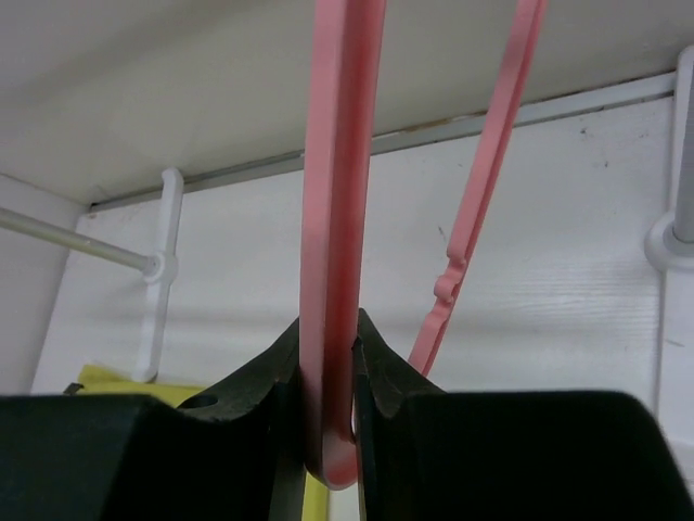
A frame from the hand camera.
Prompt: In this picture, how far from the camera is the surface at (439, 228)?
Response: 491 millimeters

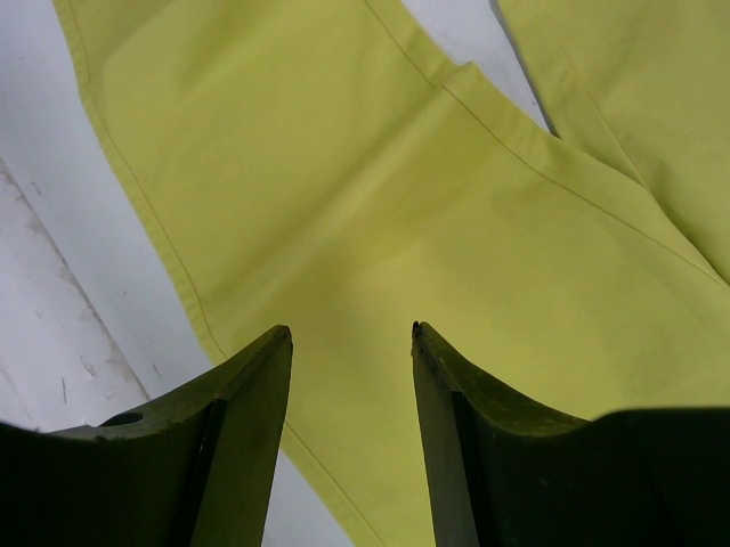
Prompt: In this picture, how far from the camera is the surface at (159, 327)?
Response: 304 millimeters

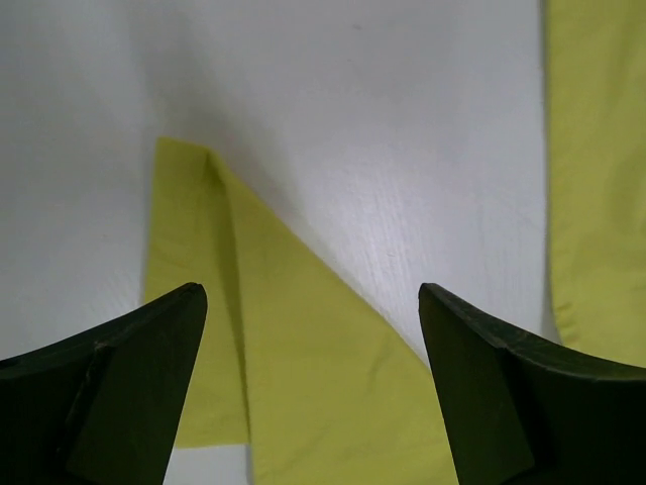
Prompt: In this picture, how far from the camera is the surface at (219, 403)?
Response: 233 millimeters

